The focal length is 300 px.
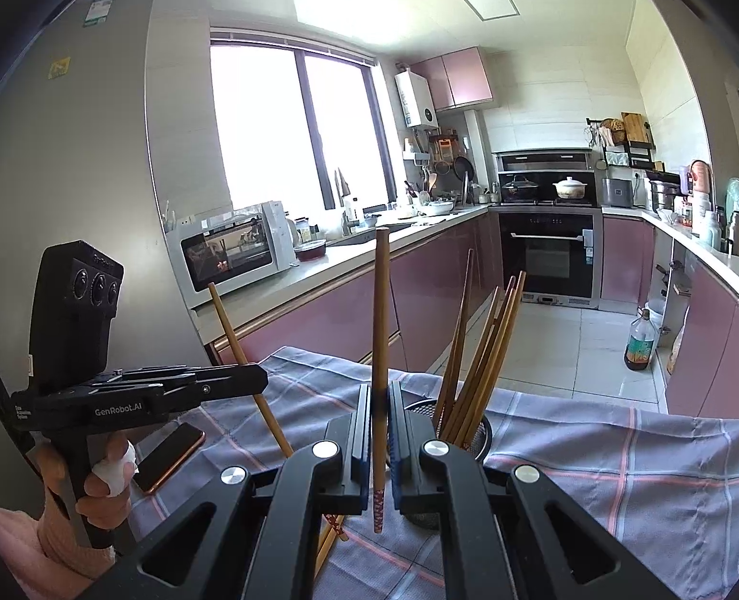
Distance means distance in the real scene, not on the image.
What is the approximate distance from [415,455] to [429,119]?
2.762 m

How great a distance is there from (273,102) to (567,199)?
2178 millimetres

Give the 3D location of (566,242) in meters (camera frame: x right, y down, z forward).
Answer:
(1.465, -0.460, 1.818)

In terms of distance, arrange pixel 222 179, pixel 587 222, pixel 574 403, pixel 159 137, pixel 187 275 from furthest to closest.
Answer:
1. pixel 587 222
2. pixel 222 179
3. pixel 159 137
4. pixel 187 275
5. pixel 574 403

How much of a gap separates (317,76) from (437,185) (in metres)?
1.401

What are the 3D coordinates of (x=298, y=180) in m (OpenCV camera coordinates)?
(-0.428, -0.718, 1.631)

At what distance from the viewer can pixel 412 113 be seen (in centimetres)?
212.8

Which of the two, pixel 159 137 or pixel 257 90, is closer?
pixel 159 137

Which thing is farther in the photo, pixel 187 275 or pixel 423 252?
pixel 423 252

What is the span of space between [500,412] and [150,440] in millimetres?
565

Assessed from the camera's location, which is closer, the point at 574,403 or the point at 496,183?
the point at 574,403

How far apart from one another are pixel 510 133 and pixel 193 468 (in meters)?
3.028

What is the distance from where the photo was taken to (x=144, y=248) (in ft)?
1.407

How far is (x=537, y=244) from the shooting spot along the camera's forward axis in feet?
6.498

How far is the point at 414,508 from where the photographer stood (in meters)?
0.063

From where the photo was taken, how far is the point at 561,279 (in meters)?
1.949

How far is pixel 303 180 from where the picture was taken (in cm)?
166.2

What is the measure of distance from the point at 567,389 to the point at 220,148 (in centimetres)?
205.9

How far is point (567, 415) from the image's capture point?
0.274 m

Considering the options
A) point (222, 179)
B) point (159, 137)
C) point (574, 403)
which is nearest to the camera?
point (574, 403)

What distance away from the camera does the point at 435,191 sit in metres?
2.464

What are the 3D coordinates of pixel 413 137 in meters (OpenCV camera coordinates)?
(0.370, -1.419, 2.257)

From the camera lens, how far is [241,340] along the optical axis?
701mm
